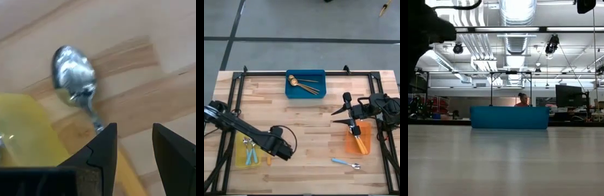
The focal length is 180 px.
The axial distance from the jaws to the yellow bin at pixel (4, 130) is 1.3 centimeters.
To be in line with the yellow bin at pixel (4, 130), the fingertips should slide 9.3 centimeters to the left.
